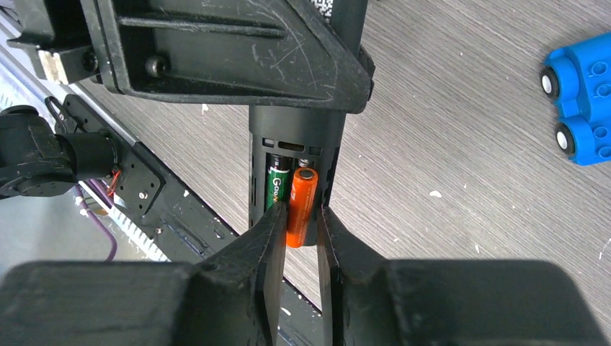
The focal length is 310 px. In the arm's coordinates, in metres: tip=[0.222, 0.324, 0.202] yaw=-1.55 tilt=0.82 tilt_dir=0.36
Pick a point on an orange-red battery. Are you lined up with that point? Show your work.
Orange-red battery: at (306, 176)
Where the gripper would land, going straight down: (300, 209)
Error right in the image ≈ 0.006 m
Error up in the image ≈ 0.018 m
Image right, in the arm's axes = (cos(yaw), sin(yaw)) = (cos(-1.55), sin(-1.55)) = (0.021, -1.000)
Image up, in the arm's axes = (-sin(yaw), cos(yaw)) = (1.000, 0.021)
Move = error right × image right + error up × image up = 0.006 × (0.021, -1.000) + 0.018 × (1.000, 0.021) = (0.018, -0.006) m
New position = tip + move = (0.222, 0.324) + (0.018, -0.006) = (0.240, 0.318) m
Distance to move = √(0.018² + (-0.006)²) = 0.019 m
Lined up (within 0.02 m)? 0.019 < 0.02, so yes
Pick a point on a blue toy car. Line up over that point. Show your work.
Blue toy car: at (576, 72)
Where the gripper would land, going straight down: (300, 209)
Error right in the image ≈ 0.160 m
Error up in the image ≈ 0.083 m
Image right, in the arm's axes = (cos(yaw), sin(yaw)) = (cos(-1.55), sin(-1.55)) = (0.021, -1.000)
Image up, in the arm's axes = (-sin(yaw), cos(yaw)) = (1.000, 0.021)
Move = error right × image right + error up × image up = 0.160 × (0.021, -1.000) + 0.083 × (1.000, 0.021) = (0.086, -0.158) m
New position = tip + move = (0.222, 0.324) + (0.086, -0.158) = (0.308, 0.166) m
Distance to move = √(0.086² + (-0.158)²) = 0.180 m
Lined up before moving (within 0.02 m)? 0.180 ≥ 0.02, so no
